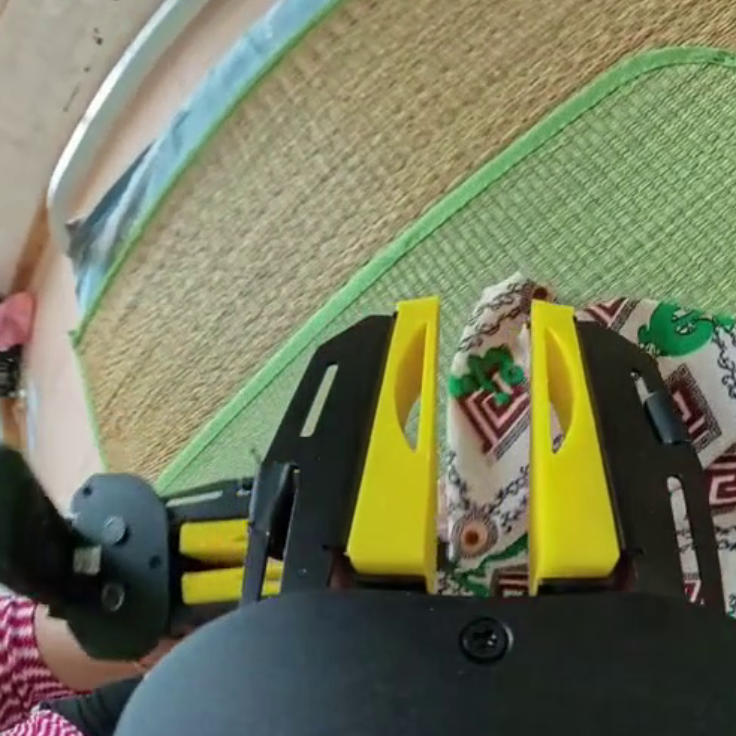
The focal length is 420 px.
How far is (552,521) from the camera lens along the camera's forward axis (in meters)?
0.06

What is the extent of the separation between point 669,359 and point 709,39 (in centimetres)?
19.9

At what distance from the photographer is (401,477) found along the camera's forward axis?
7.6 centimetres

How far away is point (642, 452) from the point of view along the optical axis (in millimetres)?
68

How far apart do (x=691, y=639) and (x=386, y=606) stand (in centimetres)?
4.1

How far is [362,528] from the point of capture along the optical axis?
2.76 inches

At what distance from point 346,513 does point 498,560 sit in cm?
13.7

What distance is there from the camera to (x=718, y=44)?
134 mm

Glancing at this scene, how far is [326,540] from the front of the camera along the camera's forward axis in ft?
0.23

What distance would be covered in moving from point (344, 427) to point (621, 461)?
0.06m

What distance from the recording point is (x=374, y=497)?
74 millimetres

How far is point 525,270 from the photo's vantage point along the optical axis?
0.19 m

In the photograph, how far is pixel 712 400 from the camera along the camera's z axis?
0.13 meters

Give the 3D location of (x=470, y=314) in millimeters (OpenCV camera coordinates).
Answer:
(50, -26, 202)

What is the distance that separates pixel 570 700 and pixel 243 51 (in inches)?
19.67

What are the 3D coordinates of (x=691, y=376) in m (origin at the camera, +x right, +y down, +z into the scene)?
(0.133, 0.007, 0.140)

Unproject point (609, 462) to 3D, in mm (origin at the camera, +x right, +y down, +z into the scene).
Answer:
(44, 19, 69)

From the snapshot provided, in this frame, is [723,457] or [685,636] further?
[723,457]
